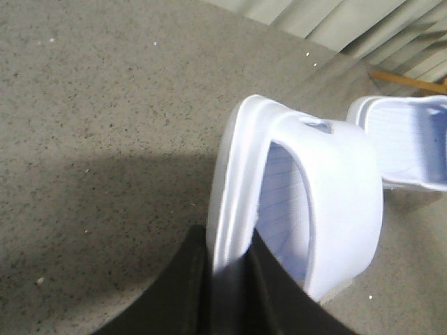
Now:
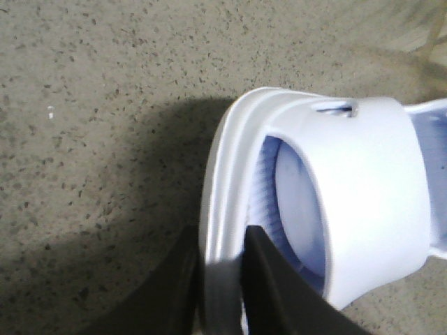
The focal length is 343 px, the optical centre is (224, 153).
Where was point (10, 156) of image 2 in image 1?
[6, 202]
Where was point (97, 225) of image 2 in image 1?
[54, 242]
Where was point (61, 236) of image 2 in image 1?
[32, 246]
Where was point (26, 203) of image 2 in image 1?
[14, 227]
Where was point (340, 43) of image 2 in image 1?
hidden
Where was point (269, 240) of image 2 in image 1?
on the gripper
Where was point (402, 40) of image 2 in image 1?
hidden
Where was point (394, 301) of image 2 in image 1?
hidden
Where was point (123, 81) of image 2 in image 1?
[76, 159]
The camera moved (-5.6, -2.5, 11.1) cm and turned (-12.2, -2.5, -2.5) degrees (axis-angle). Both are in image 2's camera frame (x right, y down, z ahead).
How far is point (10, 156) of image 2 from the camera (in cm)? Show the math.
Same point in image 1: (6, 202)
Lens distortion: small
Without the rotation = (6, 202) rotated by (12.2, 2.5, 2.5) degrees = (27, 119)
Disparity in y = 119 - 156 = -37 px
Pixels from centre = 119 - 153 = -34 px
Depth = (focal length * move down - pixels from centre * move ahead) / disparity = (343 * (-2.5) - (-34) * 11.1) / (-37) = (-857.5 - (-377.4)) / (-37) = -480.1 / (-37) = 13.0 cm
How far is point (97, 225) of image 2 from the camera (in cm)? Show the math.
Same point in image 1: (54, 242)
Lens distortion: small
Without the rotation = (54, 242) rotated by (12.2, 2.5, 2.5) degrees = (75, 159)
Disparity in y = 159 - 225 = -66 px
Pixels from centre = 159 - 153 = 6 px
Depth = (focal length * move down - pixels from centre * move ahead) / disparity = (343 * (-2.5) - 6 * 11.1) / (-66) = (-857.5 - 66.6) / (-66) = -924.1 / (-66) = 14.0 cm
